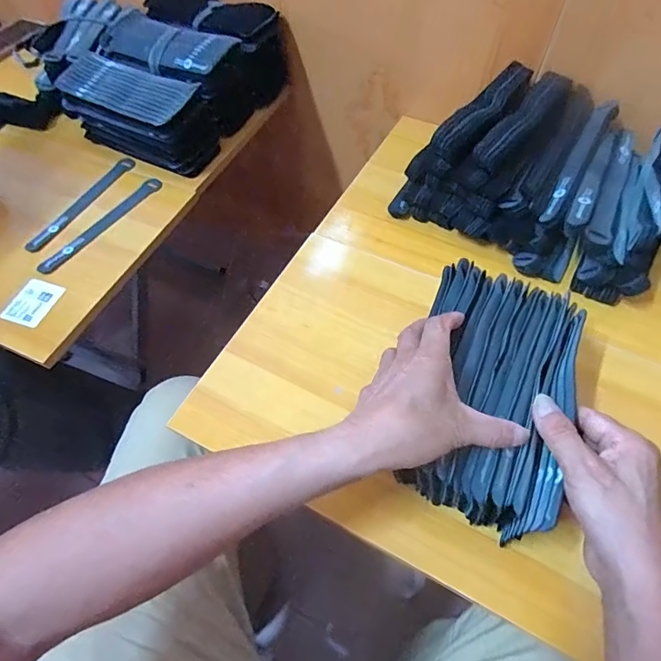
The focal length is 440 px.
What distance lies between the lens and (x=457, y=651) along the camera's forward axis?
0.41 metres

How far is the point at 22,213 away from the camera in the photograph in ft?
2.25

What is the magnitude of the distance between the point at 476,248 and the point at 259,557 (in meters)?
0.64

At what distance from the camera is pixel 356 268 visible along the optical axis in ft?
1.82

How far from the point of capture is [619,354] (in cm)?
49.5

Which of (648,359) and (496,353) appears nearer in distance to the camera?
(496,353)

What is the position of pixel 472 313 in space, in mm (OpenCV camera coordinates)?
(128, -15, 397)

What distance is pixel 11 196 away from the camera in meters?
0.66

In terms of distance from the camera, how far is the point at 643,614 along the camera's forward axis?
0.26m

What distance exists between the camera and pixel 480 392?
358 mm

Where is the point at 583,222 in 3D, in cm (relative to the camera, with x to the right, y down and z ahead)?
(27.1, -11.6, 47.3)

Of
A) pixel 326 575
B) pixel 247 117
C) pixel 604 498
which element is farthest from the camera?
pixel 326 575

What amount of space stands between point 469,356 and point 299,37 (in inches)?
24.93

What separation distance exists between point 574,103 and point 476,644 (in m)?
0.61

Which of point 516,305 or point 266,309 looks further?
point 266,309

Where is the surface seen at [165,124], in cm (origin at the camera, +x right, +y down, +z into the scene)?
(-21.8, -27.2, 58.3)

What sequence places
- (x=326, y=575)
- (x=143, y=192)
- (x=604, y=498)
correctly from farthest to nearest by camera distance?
(x=326, y=575), (x=143, y=192), (x=604, y=498)

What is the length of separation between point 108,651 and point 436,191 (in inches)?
22.78

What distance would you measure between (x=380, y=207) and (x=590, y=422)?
0.38m

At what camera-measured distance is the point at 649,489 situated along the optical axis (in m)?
0.29

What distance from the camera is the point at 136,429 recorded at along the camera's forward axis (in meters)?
0.50

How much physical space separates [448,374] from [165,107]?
0.53 m

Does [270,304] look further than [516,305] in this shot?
Yes
